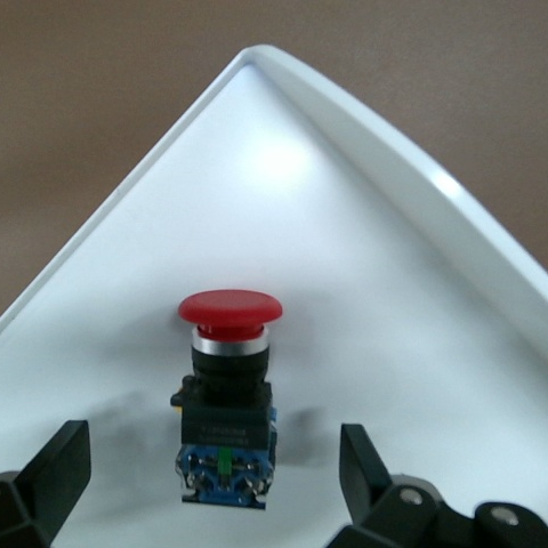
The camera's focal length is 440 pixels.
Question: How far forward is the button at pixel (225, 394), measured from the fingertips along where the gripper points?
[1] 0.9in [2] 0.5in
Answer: 2

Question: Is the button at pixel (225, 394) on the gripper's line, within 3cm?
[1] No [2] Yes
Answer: 2

